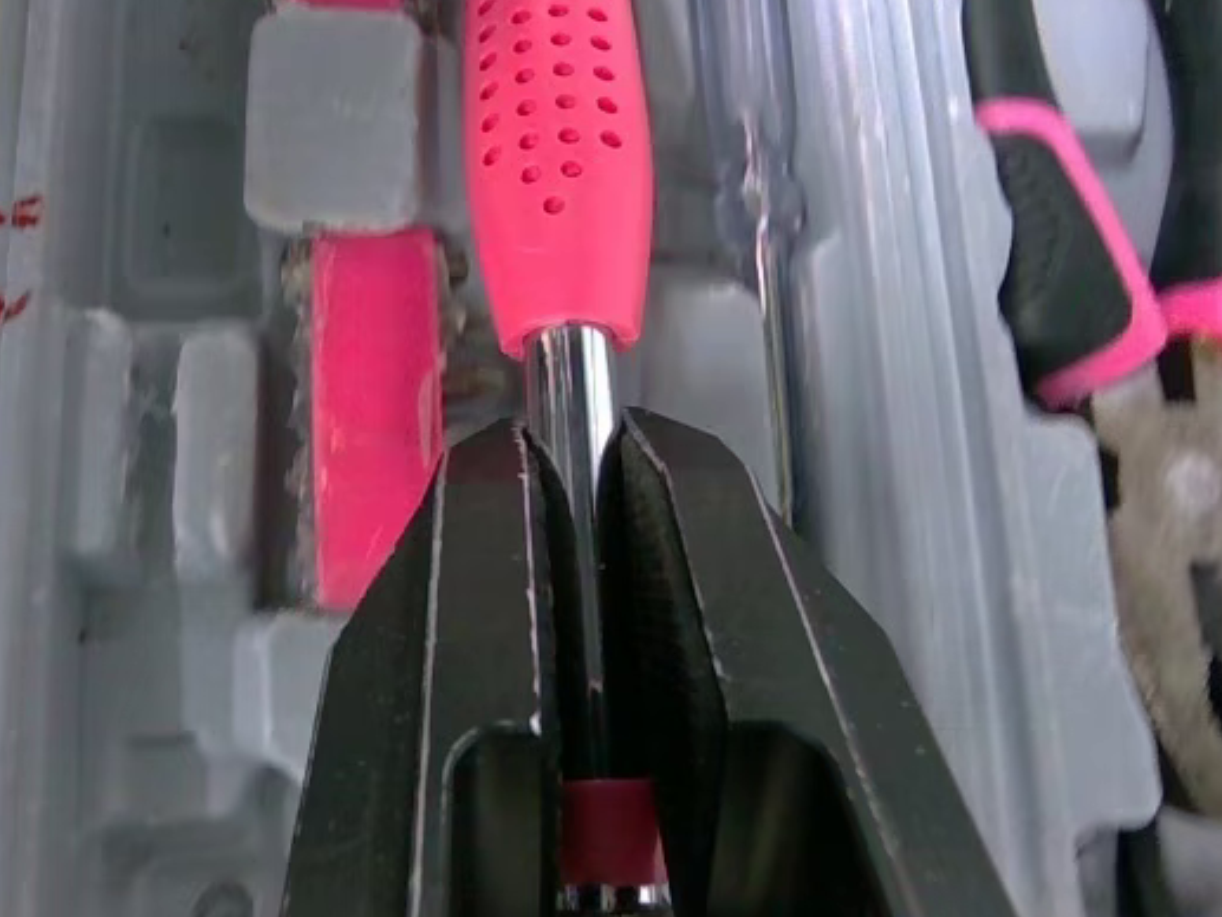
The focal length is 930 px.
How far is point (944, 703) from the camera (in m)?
0.112
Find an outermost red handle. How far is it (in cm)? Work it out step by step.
Pixel: (556, 105)
Endpoints: (464, 90), (641, 84)
Size in the image = √((641 - 464)² + (90 - 84)²) = 177 px
Physical size ≈ 2.2 cm
Distance from the camera = focal length × physical size / size in the image = 930 × 2.2 / 177 = 11.6 cm
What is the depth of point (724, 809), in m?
0.058
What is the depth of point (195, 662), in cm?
11.2
